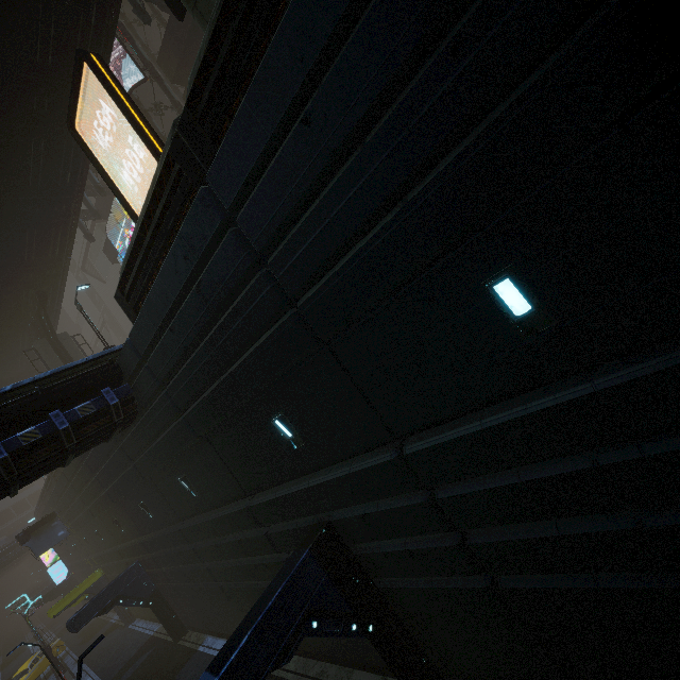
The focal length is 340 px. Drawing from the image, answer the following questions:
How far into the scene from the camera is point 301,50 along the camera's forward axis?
14.3 feet

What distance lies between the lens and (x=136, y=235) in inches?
335

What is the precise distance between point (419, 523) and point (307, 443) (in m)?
2.77

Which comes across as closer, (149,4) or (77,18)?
(77,18)

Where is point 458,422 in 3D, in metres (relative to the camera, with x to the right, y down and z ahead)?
(1.91, 1.33, 5.48)

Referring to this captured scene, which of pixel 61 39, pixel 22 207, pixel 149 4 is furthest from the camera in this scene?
pixel 149 4

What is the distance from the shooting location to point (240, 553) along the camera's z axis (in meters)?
11.3

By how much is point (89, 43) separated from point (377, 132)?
52.9 ft

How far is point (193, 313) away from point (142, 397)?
4.96m

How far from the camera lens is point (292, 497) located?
8.35 m

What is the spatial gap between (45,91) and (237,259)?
14.9 metres

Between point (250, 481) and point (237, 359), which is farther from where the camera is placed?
point (250, 481)

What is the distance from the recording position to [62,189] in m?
17.8

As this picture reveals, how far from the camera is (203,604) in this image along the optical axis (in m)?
16.4

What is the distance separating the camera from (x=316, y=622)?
22.4 feet

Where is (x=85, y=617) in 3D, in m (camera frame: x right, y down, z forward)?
(-12.68, 13.84, 16.94)

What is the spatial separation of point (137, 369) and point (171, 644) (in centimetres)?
1867

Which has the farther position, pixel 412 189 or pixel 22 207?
pixel 22 207

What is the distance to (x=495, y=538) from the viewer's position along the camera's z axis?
5.61 meters

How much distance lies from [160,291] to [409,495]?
7.11 meters

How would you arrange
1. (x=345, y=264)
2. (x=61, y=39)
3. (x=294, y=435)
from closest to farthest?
1. (x=345, y=264)
2. (x=294, y=435)
3. (x=61, y=39)

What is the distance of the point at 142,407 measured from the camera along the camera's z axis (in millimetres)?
11188

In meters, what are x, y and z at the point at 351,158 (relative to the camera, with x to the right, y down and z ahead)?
(0.15, -2.44, 4.59)
